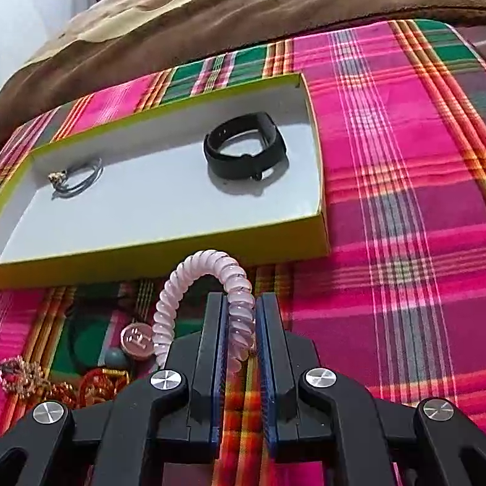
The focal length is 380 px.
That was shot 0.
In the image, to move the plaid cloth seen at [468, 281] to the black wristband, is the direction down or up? up
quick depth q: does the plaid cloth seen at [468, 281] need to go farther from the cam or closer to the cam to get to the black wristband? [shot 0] farther
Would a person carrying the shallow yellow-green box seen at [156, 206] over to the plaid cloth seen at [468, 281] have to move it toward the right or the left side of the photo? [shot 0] right
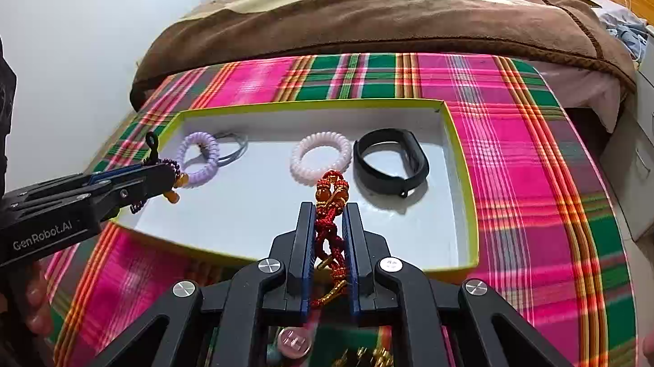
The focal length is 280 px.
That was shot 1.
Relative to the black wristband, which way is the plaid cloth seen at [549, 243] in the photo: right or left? right
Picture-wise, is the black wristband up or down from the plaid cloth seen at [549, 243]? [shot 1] up
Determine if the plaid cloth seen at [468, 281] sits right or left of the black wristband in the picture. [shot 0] right
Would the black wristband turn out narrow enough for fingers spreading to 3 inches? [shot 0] Yes.
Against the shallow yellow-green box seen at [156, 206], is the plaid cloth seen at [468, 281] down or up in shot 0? down
